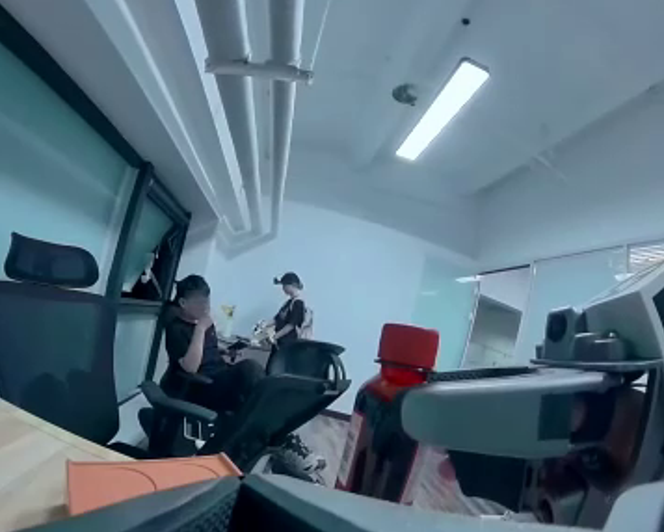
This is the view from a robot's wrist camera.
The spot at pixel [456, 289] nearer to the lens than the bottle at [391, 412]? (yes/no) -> no
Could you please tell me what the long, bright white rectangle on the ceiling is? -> A ceiling light
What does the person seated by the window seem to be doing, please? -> Sitting with a hand near their face
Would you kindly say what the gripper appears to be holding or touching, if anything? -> A dark bottle with a red cap
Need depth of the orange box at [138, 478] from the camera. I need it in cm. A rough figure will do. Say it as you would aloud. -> twenty-two centimetres
